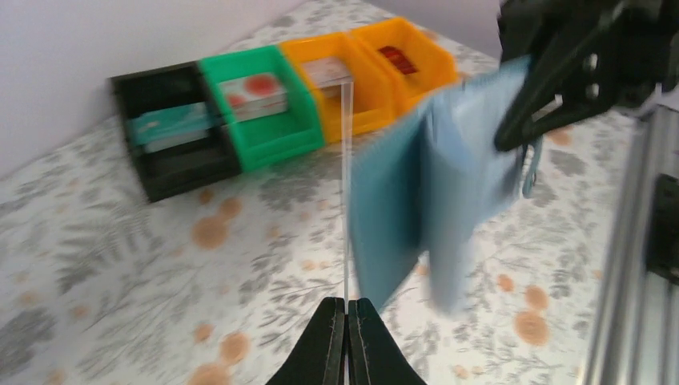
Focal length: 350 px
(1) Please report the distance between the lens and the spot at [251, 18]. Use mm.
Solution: ~667 mm
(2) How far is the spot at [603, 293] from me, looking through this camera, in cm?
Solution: ~43.8 cm
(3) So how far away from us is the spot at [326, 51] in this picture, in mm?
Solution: ~586 mm
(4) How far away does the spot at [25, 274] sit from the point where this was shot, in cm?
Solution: ~38.0 cm
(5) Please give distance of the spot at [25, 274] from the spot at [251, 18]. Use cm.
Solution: ~54.4 cm
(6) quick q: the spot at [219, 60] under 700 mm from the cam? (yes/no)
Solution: Yes
